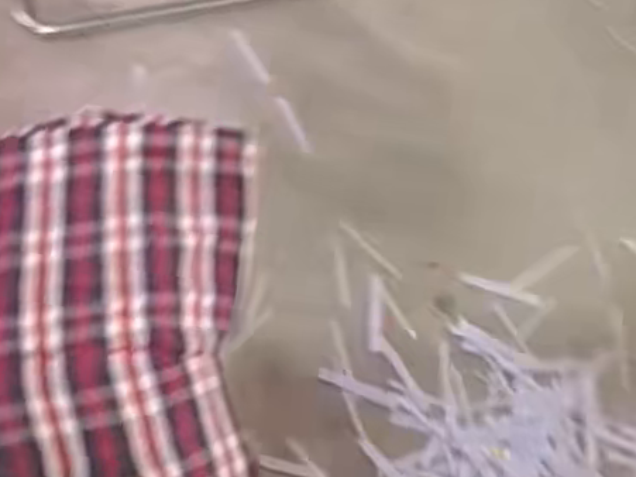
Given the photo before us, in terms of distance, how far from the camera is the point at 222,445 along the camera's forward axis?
68.7cm

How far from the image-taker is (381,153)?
4.458ft

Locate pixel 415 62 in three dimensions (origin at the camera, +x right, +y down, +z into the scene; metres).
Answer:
(0.153, -0.276, 1.438)

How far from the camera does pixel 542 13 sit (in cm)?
143.3

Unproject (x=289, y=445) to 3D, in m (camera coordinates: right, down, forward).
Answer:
(-0.037, 0.272, 1.167)

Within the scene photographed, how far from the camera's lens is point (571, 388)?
1195 mm

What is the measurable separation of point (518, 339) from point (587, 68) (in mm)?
450

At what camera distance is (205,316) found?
0.718 m

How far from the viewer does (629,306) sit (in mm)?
1277

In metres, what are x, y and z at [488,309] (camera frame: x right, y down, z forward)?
(0.236, 0.099, 1.252)

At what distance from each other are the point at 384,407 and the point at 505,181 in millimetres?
388

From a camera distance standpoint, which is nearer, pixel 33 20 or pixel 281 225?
pixel 281 225

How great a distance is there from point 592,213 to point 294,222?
0.432m

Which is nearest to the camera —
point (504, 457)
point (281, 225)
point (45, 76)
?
point (504, 457)

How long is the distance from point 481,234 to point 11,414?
806 mm

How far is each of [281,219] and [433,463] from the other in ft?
1.307

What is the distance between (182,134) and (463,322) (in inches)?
24.51

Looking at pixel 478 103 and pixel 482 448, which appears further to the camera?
pixel 478 103

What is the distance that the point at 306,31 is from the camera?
1.467 meters

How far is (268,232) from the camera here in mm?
1278

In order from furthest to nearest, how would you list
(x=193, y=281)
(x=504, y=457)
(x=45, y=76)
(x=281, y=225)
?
1. (x=45, y=76)
2. (x=281, y=225)
3. (x=504, y=457)
4. (x=193, y=281)

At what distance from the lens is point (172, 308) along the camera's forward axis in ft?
2.296

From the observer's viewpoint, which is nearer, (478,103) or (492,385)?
(492,385)
